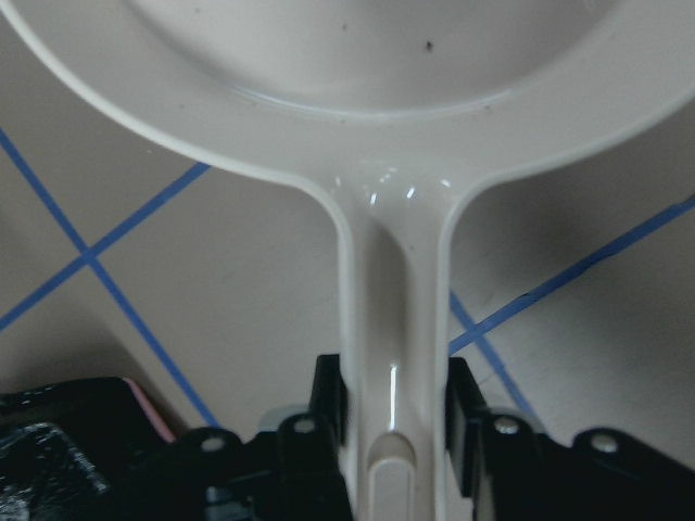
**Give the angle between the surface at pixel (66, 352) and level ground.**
Around 0 deg.

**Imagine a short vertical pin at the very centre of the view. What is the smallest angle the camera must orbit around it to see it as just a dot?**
Around 12 deg.

